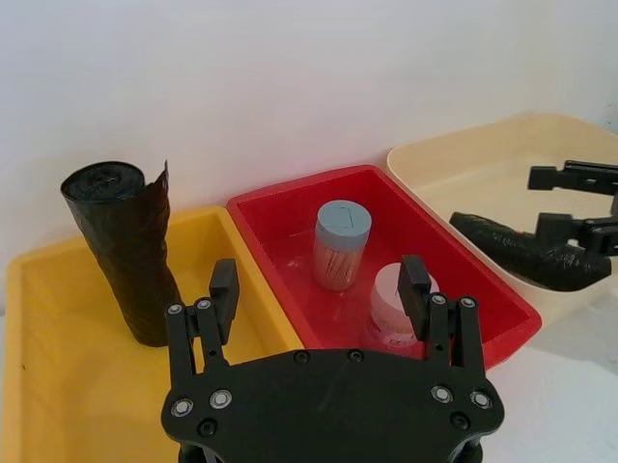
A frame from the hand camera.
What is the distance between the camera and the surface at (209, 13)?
about 28.1 cm
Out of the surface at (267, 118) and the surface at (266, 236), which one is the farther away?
the surface at (266, 236)
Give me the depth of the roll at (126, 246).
about 24.7 cm
